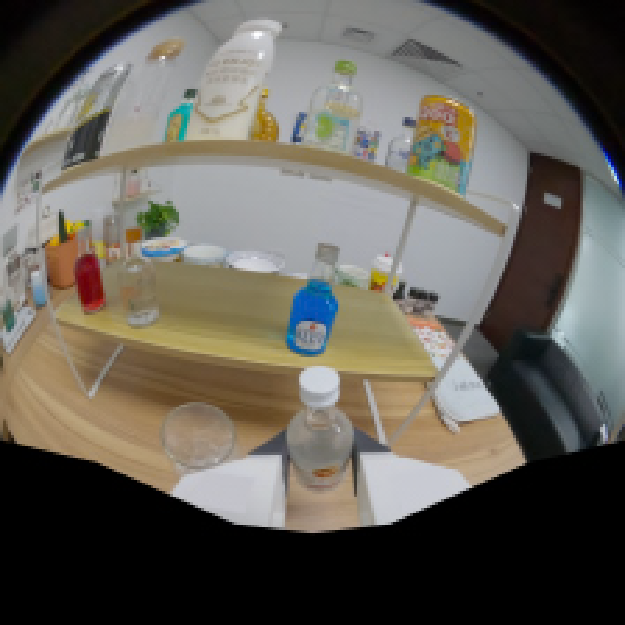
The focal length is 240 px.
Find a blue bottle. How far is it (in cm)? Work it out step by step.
Pixel: (316, 308)
Opposite edges: (305, 352), (327, 242)
Apparent size = √((327 − 305)² + (352 − 242)²) = 112 px
Real size ≈ 9.7 cm
Depth = focal length × real size ÷ apparent size = 240 × 9.7 ÷ 112 = 20.8 cm
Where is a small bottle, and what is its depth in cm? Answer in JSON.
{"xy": [319, 439], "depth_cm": 10.4}
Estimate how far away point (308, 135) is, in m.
0.14
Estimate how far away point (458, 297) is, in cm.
237.1
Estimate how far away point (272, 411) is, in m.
0.34
